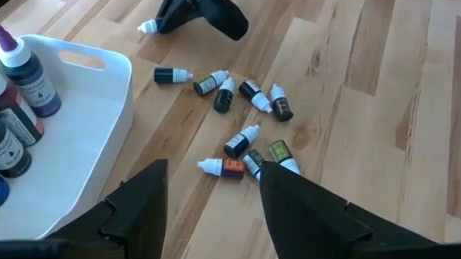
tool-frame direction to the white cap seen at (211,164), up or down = down
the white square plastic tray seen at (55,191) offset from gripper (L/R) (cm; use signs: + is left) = +15.0
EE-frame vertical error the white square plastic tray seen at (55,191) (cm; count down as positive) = +12.6
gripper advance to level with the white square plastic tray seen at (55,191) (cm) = 18.9
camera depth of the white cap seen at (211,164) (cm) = 33.9
